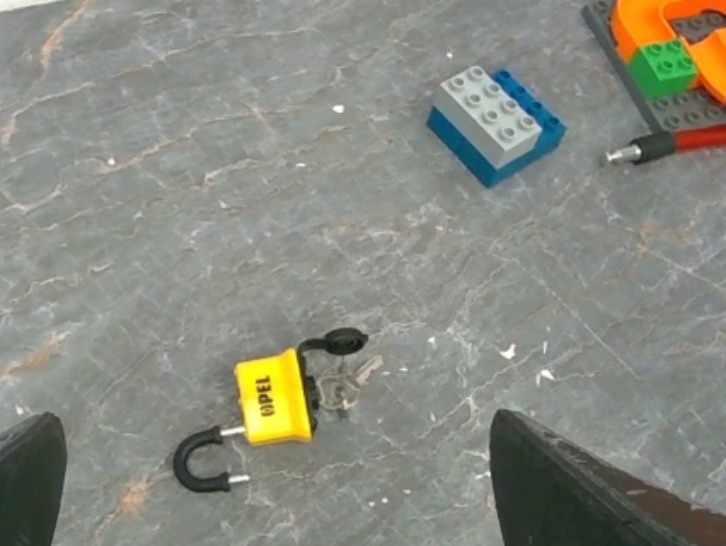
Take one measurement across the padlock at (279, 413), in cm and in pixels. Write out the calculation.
Actual size ≈ 4.8 cm
Edges: (237, 384), (311, 436)
Size in pixels = √((311 − 237)² + (436 − 384)²) = 90 px
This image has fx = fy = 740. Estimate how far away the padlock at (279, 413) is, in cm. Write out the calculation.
Distance = focal length × actual size ÷ size in pixels = 740 × 4.8 ÷ 90 = 39.5 cm
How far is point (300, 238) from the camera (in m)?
0.462
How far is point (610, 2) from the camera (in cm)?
55.9
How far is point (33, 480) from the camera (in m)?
0.132
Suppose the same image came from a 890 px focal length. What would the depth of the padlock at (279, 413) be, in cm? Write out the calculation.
Distance = focal length × actual size ÷ size in pixels = 890 × 4.8 ÷ 90 = 47.5 cm
